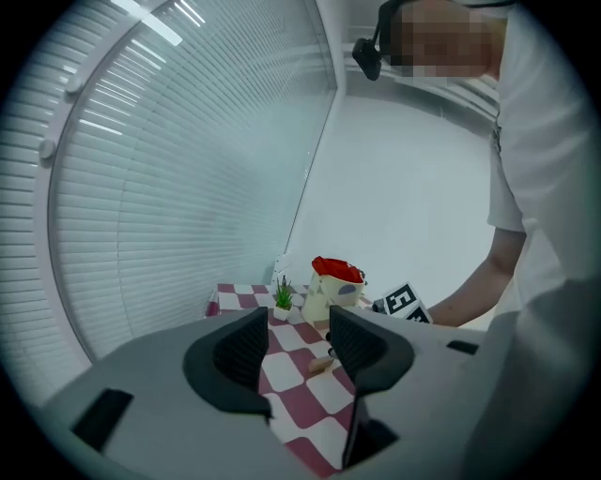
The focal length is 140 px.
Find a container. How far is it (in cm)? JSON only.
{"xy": [335, 286], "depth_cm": 38.9}
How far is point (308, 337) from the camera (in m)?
0.360
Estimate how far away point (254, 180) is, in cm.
55.0
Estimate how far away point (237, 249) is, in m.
0.585
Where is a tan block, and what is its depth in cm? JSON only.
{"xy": [321, 365], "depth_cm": 25.1}
